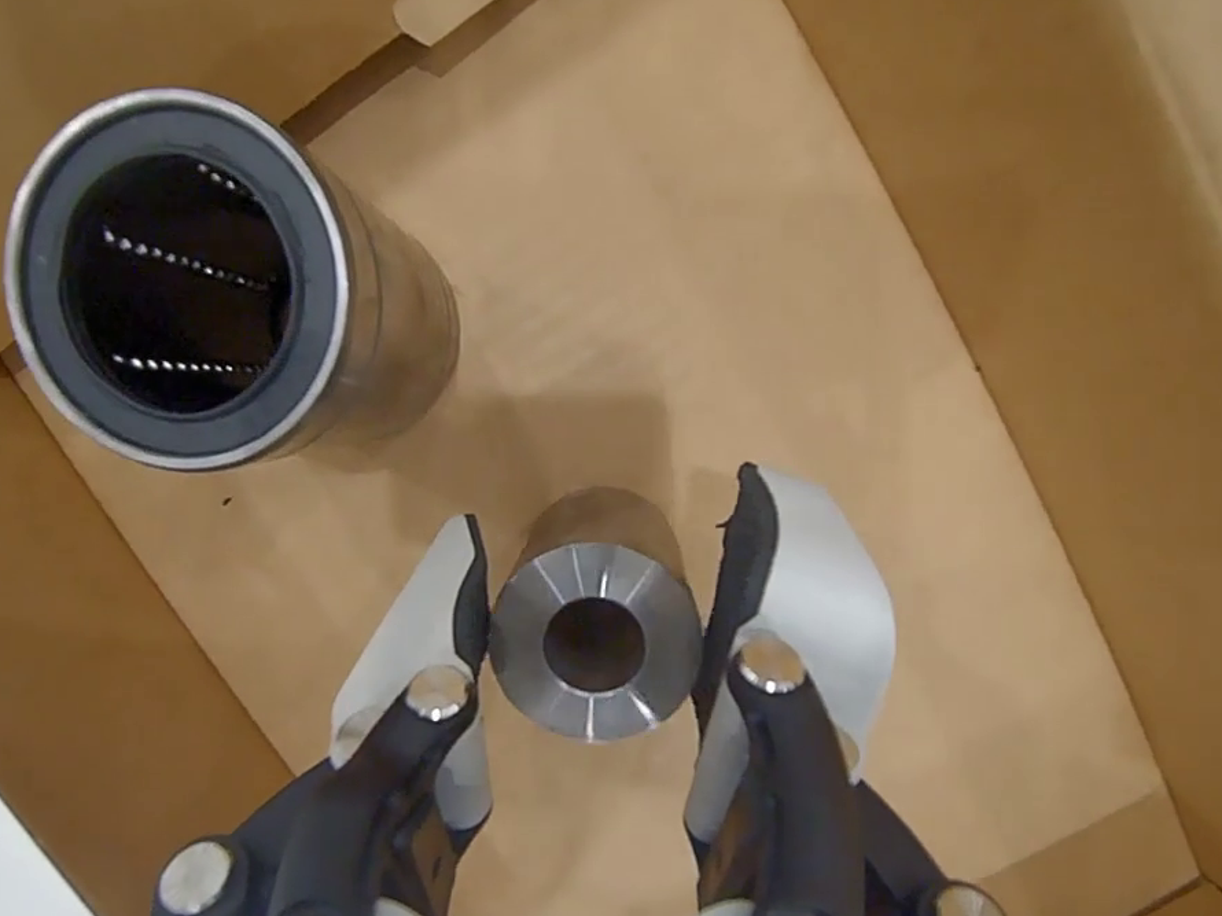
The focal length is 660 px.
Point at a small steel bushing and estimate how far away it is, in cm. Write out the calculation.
Pixel: (586, 646)
Endpoints: (494, 614), (698, 614)
Apparent span = 698 - 494 = 204 px
Physical span ≈ 3.3 cm
Distance from the camera = focal length × physical span / apparent span = 660 × 3.3 / 204 = 10.7 cm
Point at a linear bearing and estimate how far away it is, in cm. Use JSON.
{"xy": [173, 276], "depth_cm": 10.4}
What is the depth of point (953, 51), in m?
0.090
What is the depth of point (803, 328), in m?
0.139
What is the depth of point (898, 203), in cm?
12.8
